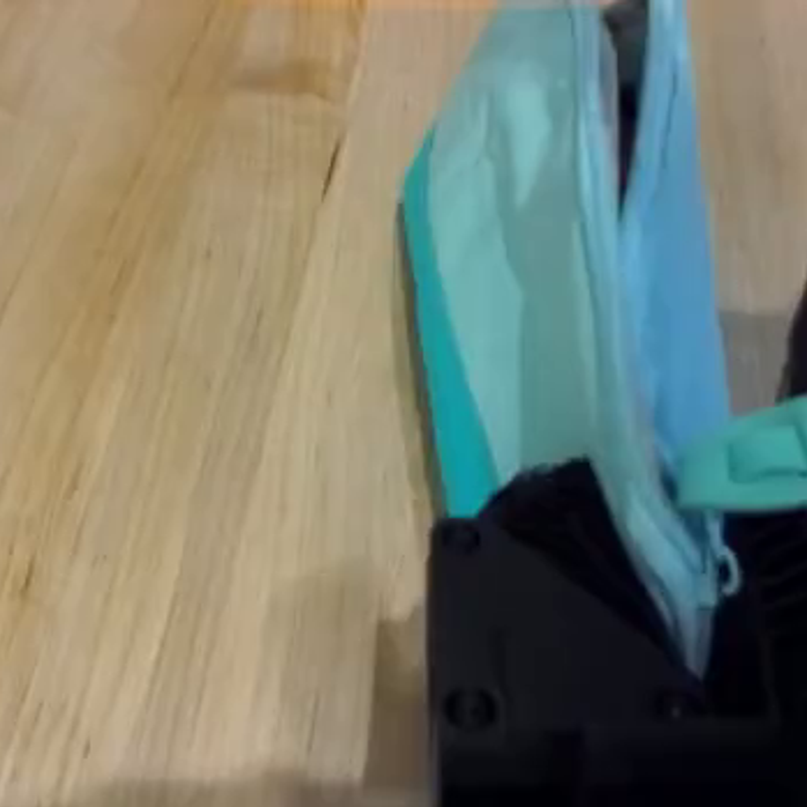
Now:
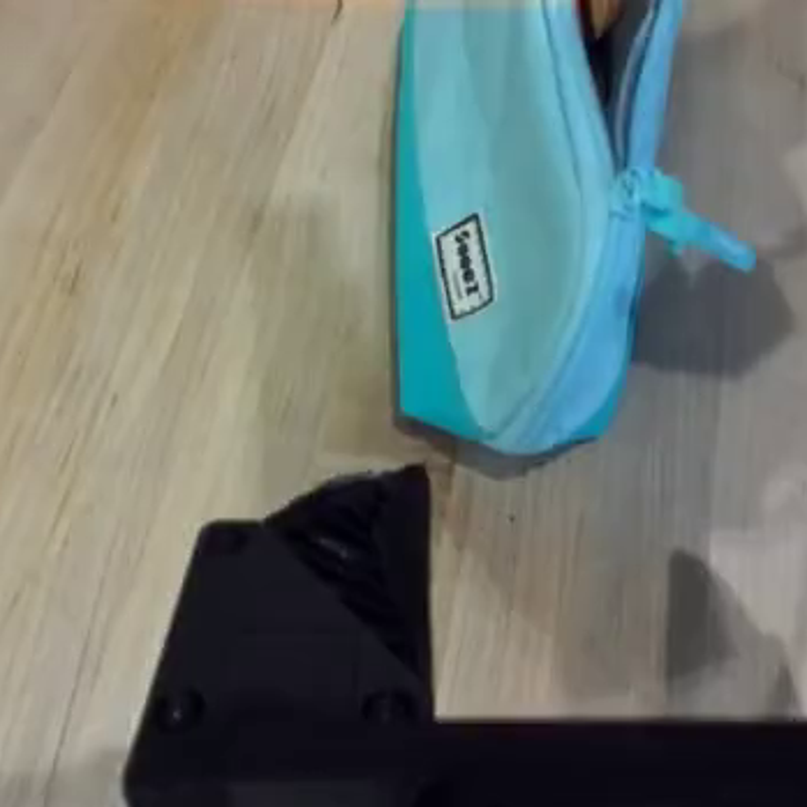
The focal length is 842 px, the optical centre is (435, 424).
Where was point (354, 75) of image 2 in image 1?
[355, 260]
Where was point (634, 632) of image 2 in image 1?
out of view
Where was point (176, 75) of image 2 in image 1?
[141, 284]
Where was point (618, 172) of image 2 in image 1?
moved
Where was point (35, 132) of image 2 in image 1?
out of view
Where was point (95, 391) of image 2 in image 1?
[61, 739]
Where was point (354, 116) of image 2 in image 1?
[360, 314]
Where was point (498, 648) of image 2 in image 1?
out of view
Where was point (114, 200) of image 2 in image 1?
[73, 460]
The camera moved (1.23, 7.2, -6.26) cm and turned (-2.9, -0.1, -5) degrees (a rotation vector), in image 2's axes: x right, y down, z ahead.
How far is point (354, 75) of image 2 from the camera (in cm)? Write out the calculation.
Match in image 1: (355, 260)
Lens distortion: small
With the camera's turn undone = (355, 260) rotated by (2.9, 0.1, 5) degrees = (372, 209)
Parallax in y = 209 − 75 = 134 px
Pixels from centre = 209 − 424 = -215 px
Depth = (focal length × move down − pixels from centre × move ahead) ÷ parallax = (842 × 7.2 − (-215) × (-6.26)) ÷ 134 = (6062.4 − 1345.9) ÷ 134 = 4716.5 ÷ 134 = 35.2 cm
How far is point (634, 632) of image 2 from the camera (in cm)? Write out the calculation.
Match in image 1: out of view, so can't triangulate
Depth by eye ≈ 27.4 cm
